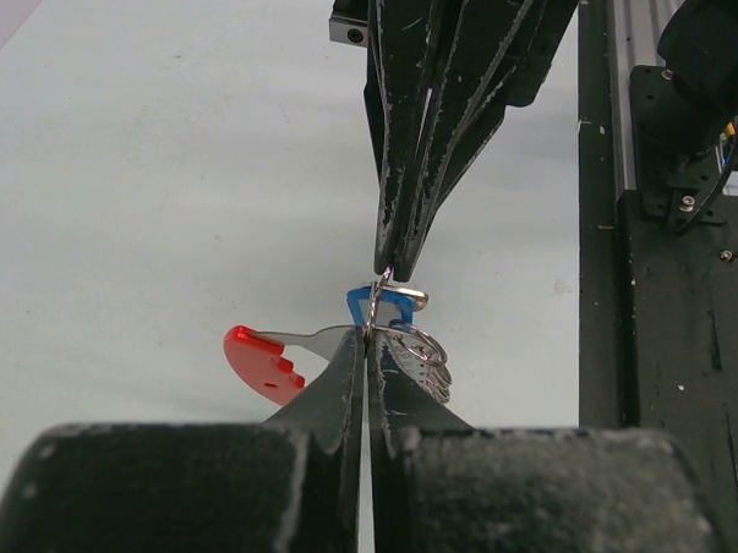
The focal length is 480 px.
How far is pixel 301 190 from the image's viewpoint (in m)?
0.471

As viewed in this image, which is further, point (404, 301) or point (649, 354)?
point (649, 354)

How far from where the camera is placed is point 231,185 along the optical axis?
1.574ft

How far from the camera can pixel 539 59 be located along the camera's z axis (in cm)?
15.9

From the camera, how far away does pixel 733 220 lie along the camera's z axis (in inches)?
16.53

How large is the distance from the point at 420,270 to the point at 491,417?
0.137 metres

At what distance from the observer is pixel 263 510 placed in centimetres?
3.1

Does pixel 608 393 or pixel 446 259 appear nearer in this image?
pixel 608 393

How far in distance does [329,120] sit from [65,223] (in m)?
0.285

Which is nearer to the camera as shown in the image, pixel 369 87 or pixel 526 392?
pixel 369 87

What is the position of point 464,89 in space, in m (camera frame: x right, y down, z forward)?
(0.025, -0.049, 0.125)

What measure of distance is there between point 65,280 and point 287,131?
26.0 cm

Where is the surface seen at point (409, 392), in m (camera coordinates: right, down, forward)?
(0.008, 0.023, 0.096)

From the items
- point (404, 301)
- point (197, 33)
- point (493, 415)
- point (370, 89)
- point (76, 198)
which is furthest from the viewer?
point (197, 33)

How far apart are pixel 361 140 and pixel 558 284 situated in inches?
9.58

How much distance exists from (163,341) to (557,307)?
0.333 m

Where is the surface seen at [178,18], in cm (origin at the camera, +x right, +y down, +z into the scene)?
(-24.8, -33.4, 62.2)

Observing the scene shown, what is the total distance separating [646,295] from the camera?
392 millimetres

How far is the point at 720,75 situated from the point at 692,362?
215 mm

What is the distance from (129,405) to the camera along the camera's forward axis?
0.376 metres

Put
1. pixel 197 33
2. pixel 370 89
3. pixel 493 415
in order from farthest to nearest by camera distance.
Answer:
pixel 197 33 > pixel 493 415 > pixel 370 89

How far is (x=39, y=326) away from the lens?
417mm

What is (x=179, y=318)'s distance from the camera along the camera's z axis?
1.349ft
